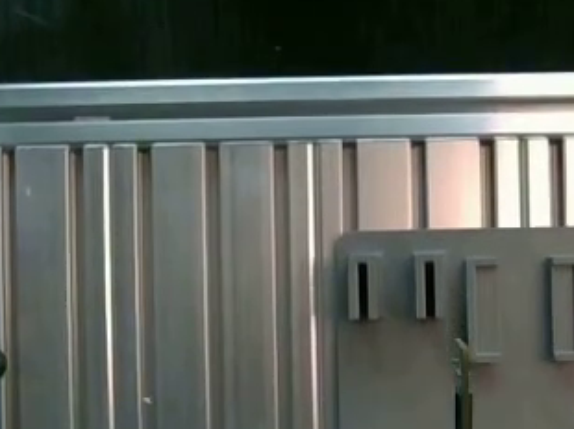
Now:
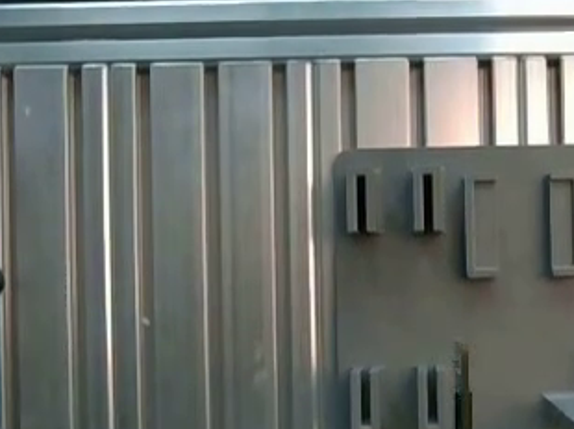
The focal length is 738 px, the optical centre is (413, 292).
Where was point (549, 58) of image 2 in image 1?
[551, 137]
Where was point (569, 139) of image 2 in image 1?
[571, 221]
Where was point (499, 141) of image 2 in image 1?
[500, 222]
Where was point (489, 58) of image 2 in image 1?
[491, 138]
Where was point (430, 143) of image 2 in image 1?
[431, 225]
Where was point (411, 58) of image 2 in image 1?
[413, 138]
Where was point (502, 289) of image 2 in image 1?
[504, 373]
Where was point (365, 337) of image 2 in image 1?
[367, 419]
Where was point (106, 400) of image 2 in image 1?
out of view
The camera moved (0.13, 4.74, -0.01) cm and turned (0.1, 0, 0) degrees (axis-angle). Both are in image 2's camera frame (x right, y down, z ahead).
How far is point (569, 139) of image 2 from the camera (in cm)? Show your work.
Same point in image 1: (571, 221)
Lens distortion: small
Without the rotation = (571, 221) rotated by (-0.1, 0, 0) degrees = (571, 222)
Parallax in y = 222 - 139 = 83 px
Pixels from centre = 222 - 292 = -70 px
Depth = (focal length * move down - pixels from centre * move ahead) / parallax = (738 * 4.74 - (-70) * (-0.01)) / 83 = (3498.12 - 0.7) / 83 = 3497.42 / 83 = 42.1 cm
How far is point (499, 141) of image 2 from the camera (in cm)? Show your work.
Same point in image 1: (500, 222)
Lens distortion: small
Without the rotation = (500, 222) rotated by (-0.1, 0, 0) degrees = (500, 223)
Parallax in y = 223 - 141 = 82 px
Pixels from centre = 223 - 292 = -69 px
Depth = (focal length * move down - pixels from centre * move ahead) / parallax = (738 * 4.74 - (-69) * (-0.01)) / 82 = (3498.12 - 0.69) / 82 = 3497.43 / 82 = 42.7 cm
